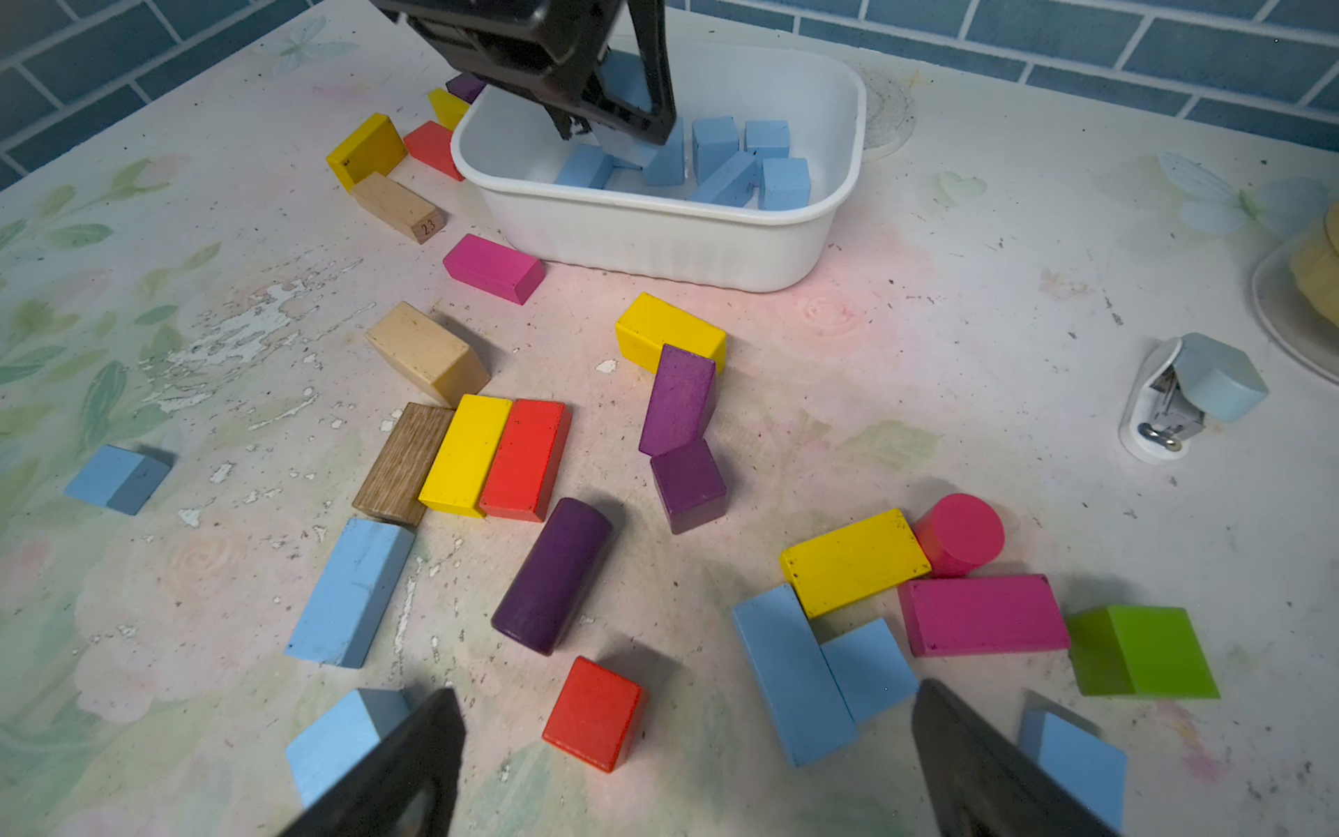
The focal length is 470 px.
**Question:** Hey, how wide's the purple wooden cylinder at (546, 591), in cm? Tell me briefly.
**Answer:** About 2.9 centimetres.

**Question:** Hey, how wide's the blue brick at (346, 605), in cm? Tell me briefly.
**Answer:** About 3.4 centimetres.

**Question:** Please compare the purple wooden cylinder at (546, 591) and the blue cube at (123, 475) and say which is nearer to the camera. Tell me briefly.
**Answer:** The closer one is the purple wooden cylinder.

**Question:** Actual length of the yellow rectangular brick at (862, 559), please. (in cm) Tell me briefly.
**Answer:** 6.1 centimetres.

